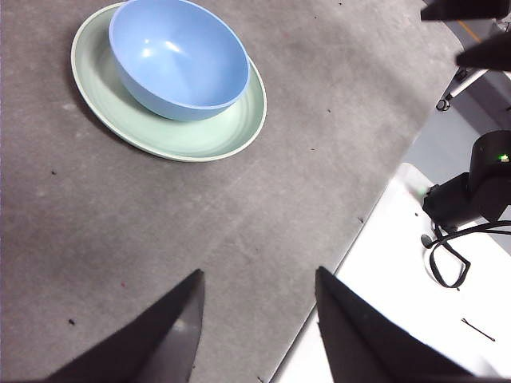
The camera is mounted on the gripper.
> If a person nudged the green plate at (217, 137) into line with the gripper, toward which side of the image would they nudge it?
right
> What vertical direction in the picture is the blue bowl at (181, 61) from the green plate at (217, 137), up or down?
up
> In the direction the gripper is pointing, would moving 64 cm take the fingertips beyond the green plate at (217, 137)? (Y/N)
Y
